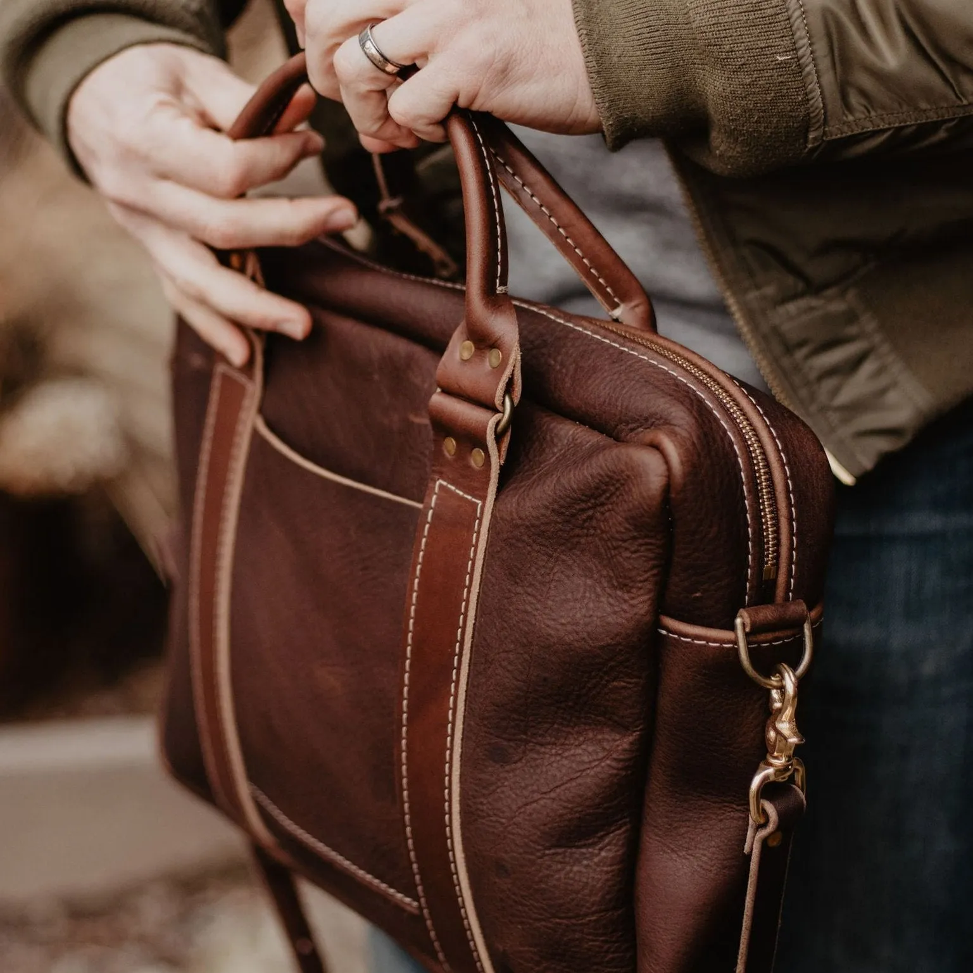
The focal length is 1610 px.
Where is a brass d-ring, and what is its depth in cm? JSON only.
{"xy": [775, 677], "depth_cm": 57.5}
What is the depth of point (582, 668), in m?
0.595
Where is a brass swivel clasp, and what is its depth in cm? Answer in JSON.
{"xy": [778, 719], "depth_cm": 57.9}
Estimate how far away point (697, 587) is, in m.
0.572
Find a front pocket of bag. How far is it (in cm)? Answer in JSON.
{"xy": [324, 661], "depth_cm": 71.4}
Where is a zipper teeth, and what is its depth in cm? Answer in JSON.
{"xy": [706, 382], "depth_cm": 59.4}
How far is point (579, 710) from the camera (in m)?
0.606
